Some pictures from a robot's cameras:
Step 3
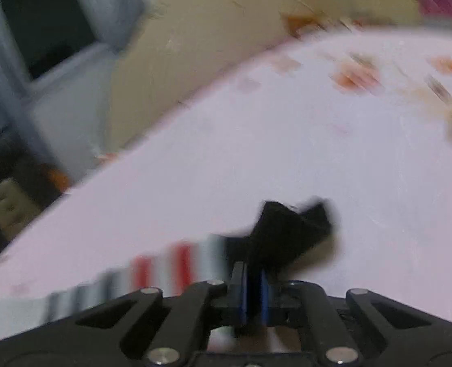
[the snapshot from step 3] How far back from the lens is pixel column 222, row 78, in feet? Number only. 5.3
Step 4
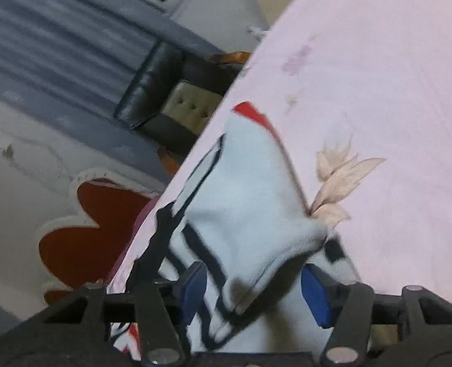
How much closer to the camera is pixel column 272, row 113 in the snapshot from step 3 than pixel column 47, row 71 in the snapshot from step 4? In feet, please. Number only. 3.2
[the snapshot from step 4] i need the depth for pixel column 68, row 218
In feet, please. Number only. 5.6
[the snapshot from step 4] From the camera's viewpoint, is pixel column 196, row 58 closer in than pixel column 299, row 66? no
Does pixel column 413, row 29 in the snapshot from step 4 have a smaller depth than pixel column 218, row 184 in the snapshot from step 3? yes
